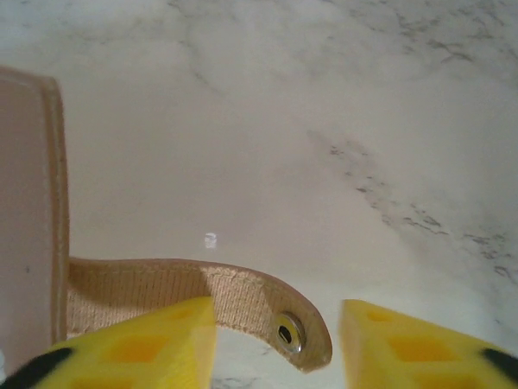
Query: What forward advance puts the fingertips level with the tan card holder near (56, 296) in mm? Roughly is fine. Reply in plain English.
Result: Looks like 13 mm.
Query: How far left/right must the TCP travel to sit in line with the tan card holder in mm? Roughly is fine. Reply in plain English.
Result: Something like 71 mm to the left.
